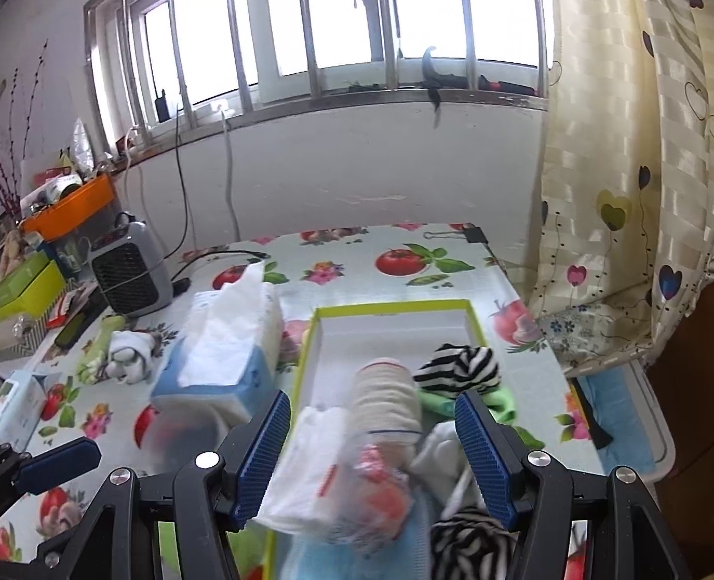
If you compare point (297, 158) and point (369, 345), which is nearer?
point (369, 345)

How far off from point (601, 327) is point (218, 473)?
2.125ft

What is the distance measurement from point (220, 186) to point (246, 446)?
2.127 feet

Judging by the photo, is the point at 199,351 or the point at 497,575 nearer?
the point at 497,575

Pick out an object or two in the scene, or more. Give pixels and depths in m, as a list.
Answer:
- cream rolled sock [385,400]: 0.195 m
- shallow box [395,313]: 0.303 m
- green cloth [502,402]: 0.169 m
- folded white towel [315,464]: 0.171 m
- desk [351,262]: 0.438 m
- blue face mask [336,569]: 0.126 m

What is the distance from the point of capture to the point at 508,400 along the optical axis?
16.4 cm

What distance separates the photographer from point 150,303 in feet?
1.271

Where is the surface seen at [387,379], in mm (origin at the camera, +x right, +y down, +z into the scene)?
(21, 60, 210)

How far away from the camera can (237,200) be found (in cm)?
62.7

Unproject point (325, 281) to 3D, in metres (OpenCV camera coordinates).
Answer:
(-0.041, -0.012, 0.411)

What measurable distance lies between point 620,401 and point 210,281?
0.834 metres

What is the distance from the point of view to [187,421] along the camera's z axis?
183mm

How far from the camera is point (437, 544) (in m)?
0.132

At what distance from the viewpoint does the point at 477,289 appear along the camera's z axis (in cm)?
35.8

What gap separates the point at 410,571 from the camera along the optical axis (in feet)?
0.405

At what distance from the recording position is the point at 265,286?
11.34 inches

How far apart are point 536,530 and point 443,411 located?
16.3 centimetres

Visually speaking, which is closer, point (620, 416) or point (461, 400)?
point (461, 400)
